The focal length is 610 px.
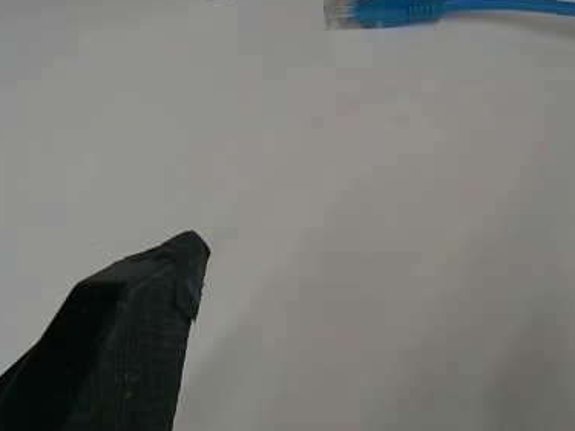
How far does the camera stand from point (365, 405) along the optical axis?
14.6 centimetres

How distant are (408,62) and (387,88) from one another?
13 mm

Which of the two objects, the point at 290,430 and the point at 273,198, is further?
the point at 273,198

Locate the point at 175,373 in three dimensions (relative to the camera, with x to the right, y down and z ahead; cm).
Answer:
(-1.6, 2.3, 9.2)

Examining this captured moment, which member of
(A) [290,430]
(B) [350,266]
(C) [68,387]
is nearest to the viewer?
(C) [68,387]

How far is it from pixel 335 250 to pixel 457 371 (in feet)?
0.161

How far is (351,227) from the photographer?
178 mm

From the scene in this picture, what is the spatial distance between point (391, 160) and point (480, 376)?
2.89 inches

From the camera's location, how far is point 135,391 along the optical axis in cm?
7.6

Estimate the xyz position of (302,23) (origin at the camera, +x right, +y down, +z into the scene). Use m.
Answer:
(0.006, -0.072, 0.227)

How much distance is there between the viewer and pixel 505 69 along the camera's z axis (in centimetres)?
19.4

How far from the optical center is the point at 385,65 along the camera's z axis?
0.207 metres

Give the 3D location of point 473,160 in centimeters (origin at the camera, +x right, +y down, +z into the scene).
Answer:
(5.7, -1.7, 18.1)

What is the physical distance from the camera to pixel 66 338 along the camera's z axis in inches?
2.79

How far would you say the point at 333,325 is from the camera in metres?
0.160

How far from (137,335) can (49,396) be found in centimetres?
1.5

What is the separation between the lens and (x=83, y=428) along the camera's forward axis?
0.064 metres

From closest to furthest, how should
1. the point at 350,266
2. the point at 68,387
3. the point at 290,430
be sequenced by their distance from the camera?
the point at 68,387
the point at 290,430
the point at 350,266

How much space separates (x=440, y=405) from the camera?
14.2 cm

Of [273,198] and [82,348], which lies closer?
[82,348]

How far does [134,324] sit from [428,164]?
12.7 centimetres
